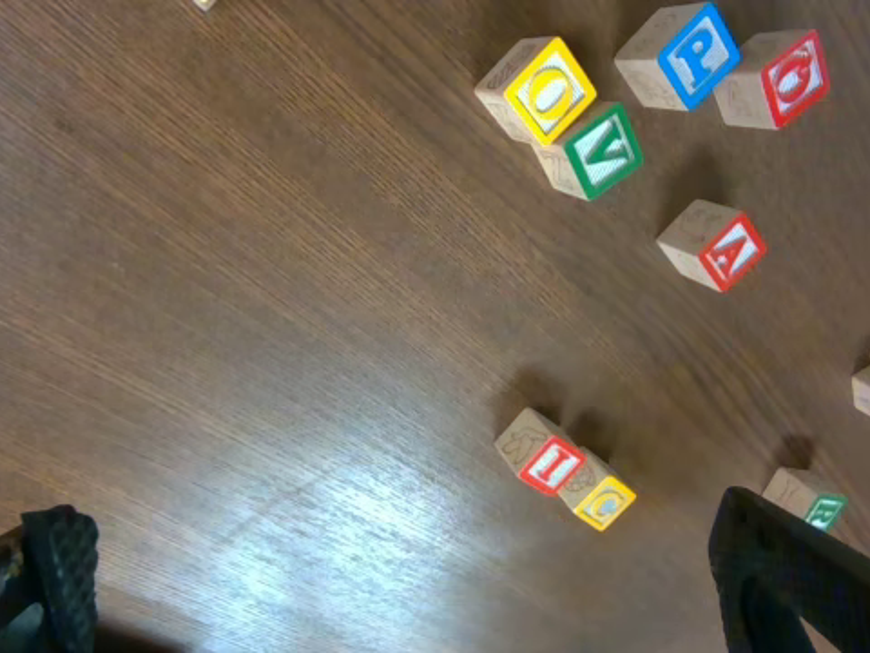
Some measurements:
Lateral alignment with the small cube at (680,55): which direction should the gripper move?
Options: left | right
right
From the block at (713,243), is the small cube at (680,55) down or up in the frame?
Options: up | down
up
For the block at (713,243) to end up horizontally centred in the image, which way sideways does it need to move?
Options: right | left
left
